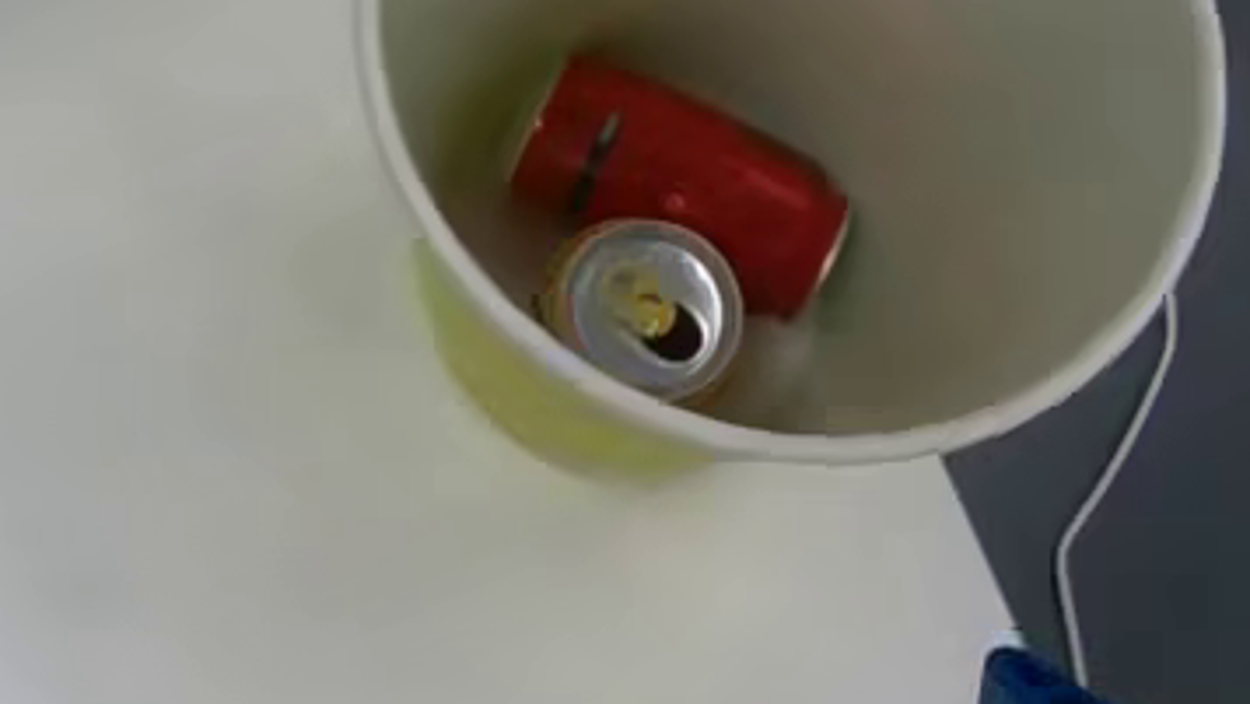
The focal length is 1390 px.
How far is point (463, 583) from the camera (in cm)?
50.8
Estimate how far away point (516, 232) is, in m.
0.521
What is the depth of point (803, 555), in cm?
51.7
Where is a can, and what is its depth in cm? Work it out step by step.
Location: (596, 141)
Endpoints: (538, 113), (835, 262)
Span in pixels = √((835 - 538)² + (262 - 113)²) = 332 px
Physical span ≈ 12.1 cm
Distance = focal length · physical span / span in pixels = 1390 · 12.1 / 332 = 50.7 cm
